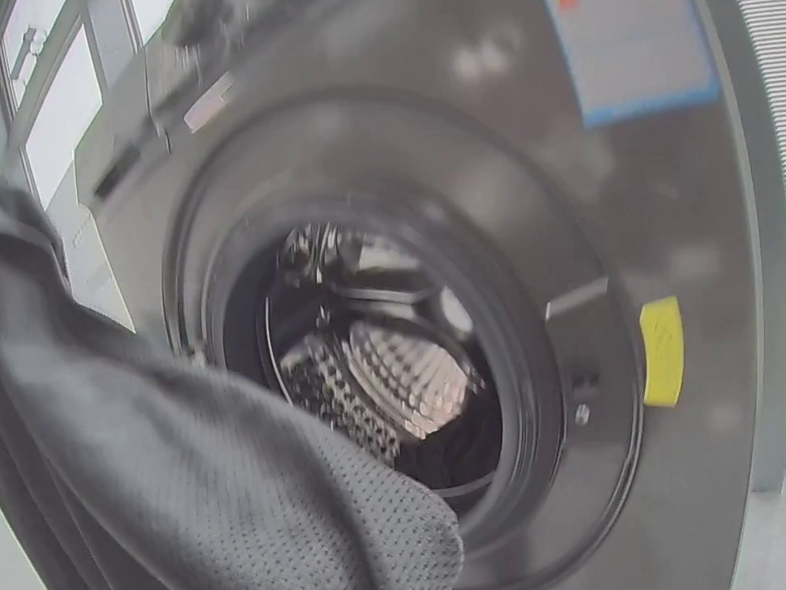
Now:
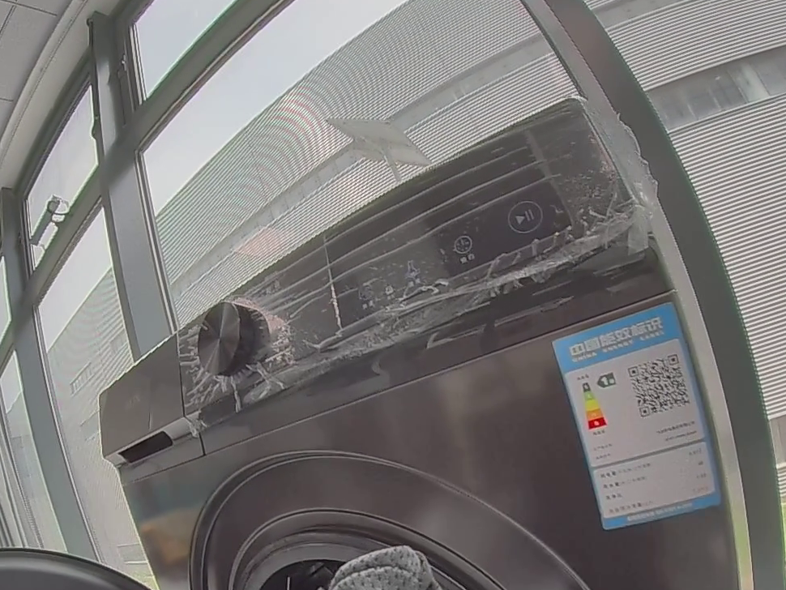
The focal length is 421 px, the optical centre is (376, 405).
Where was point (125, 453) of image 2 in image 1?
[98, 190]
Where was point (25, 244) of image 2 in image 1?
[5, 85]
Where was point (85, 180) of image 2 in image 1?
[62, 2]
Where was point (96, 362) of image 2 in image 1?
hidden
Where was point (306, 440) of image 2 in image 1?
[266, 91]
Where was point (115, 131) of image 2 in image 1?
out of view
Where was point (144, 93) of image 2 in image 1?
out of view
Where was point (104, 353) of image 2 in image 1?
hidden
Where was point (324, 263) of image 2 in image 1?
out of view
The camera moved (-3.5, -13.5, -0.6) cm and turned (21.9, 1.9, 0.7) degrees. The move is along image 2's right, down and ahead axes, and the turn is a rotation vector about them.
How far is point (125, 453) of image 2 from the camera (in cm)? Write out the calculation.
In image 1: (98, 190)
Lens distortion: too large to triangulate
Depth by eye ≈ 44.8 cm
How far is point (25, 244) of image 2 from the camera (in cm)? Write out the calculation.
In image 1: (5, 85)
Lens distortion: too large to triangulate
Depth by eye ≈ 218.6 cm
